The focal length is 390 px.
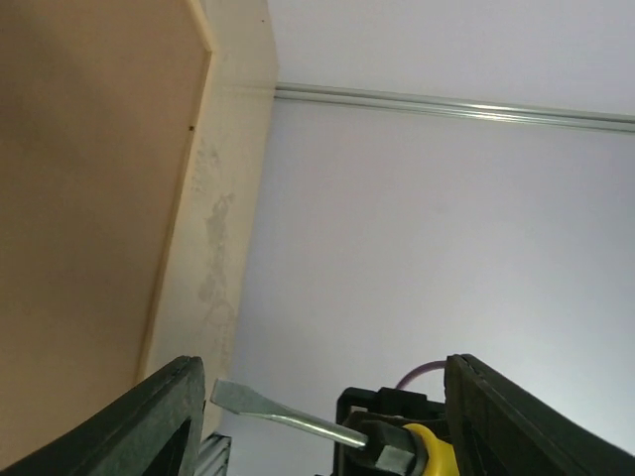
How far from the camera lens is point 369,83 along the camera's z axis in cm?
82.8

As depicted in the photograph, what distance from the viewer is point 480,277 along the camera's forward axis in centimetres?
76.7

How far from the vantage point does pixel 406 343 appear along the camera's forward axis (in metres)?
0.738

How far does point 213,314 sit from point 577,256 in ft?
2.343

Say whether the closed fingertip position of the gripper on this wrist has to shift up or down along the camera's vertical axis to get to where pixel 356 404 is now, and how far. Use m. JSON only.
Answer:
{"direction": "down", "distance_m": 0.054}

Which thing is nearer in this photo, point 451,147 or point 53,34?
point 53,34

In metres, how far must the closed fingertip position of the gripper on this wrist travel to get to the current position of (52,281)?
0.192

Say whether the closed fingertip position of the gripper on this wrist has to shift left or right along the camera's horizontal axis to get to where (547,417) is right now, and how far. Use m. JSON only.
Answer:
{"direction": "right", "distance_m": 0.035}

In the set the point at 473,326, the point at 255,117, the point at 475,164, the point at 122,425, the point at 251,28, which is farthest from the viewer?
the point at 475,164

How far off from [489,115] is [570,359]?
0.523 meters

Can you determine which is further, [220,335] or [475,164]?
[475,164]

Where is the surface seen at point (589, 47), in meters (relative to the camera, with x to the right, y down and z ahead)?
(0.465, -0.330, 0.658)

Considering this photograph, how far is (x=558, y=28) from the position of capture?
2.061 feet

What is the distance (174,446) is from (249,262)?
694 mm

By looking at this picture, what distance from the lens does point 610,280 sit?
2.515 ft

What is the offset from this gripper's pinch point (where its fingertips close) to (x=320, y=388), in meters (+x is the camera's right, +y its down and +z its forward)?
(0.002, 0.243, 0.624)

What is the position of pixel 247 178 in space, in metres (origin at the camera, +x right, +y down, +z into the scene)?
(-0.120, -0.103, 0.654)

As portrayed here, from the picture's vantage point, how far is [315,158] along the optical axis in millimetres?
828

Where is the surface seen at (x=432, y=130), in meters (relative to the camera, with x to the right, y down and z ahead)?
(0.246, -0.237, 0.842)

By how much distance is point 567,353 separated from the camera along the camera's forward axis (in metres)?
0.734

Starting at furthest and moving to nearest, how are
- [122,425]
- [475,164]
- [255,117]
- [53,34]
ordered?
1. [475,164]
2. [255,117]
3. [53,34]
4. [122,425]

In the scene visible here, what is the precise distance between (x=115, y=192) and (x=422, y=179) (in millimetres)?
662

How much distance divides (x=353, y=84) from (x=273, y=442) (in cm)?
73.7

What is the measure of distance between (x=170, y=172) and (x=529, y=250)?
71.4cm

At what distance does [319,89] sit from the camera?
85.5 cm

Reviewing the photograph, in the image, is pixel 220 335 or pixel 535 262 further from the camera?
pixel 535 262

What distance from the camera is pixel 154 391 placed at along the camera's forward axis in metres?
0.075
